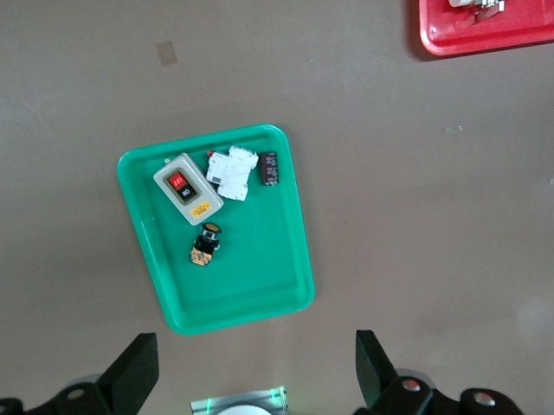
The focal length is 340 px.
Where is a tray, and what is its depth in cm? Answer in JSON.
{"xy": [258, 278], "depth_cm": 60.8}
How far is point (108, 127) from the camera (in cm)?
50.9
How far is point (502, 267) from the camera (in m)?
0.67
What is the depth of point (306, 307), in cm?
60.4
